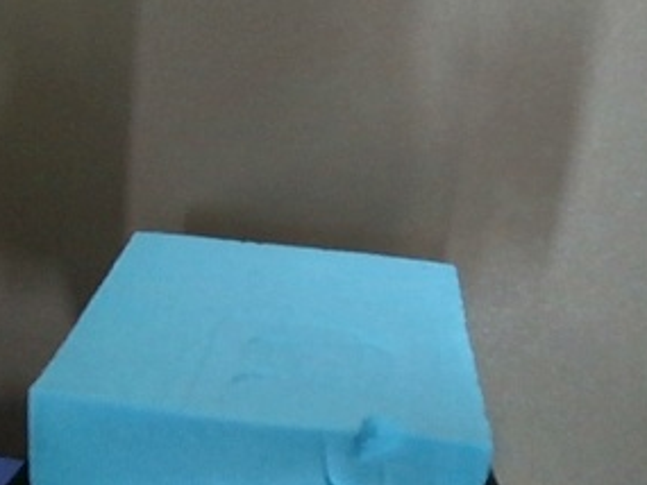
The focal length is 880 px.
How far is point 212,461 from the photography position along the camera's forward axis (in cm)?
11.6

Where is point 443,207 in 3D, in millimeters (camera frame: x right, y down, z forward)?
(23, -7, 168)

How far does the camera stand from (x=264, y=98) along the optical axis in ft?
0.529

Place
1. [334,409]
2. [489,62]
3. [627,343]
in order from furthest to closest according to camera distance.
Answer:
[627,343], [489,62], [334,409]

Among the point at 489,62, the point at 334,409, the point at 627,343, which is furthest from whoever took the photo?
the point at 627,343

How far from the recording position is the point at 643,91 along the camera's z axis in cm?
15.8

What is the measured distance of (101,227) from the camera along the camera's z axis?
0.173m

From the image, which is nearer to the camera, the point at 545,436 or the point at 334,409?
the point at 334,409

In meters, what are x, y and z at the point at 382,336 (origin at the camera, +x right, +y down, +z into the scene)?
(0.009, 0.014, 0.138)

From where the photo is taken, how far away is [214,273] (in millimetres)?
151

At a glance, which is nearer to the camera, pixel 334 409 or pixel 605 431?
pixel 334 409

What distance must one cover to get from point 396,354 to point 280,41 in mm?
61

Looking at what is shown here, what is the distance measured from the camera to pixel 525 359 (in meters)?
0.180

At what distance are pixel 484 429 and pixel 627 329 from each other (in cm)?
6.9

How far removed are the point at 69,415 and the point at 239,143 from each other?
0.217 ft

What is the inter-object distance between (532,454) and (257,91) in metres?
0.095

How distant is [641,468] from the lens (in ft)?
0.621

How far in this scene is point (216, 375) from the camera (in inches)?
4.86

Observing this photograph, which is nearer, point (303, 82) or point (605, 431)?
point (303, 82)

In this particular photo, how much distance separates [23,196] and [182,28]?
0.047 metres

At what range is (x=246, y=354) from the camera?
129mm

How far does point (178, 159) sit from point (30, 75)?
1.24 inches

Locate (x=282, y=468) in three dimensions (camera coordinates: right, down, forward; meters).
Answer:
(-0.005, 0.029, 0.117)
